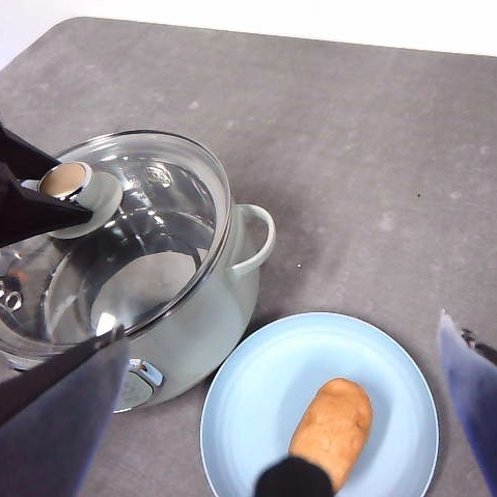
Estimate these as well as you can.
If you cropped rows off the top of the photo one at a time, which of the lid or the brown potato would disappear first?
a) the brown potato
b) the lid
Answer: b
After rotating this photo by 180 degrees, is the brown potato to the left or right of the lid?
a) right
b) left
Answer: b
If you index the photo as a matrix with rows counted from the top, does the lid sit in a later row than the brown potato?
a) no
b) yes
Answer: a
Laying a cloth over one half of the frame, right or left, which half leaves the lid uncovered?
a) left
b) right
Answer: b
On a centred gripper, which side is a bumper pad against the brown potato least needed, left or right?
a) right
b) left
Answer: b
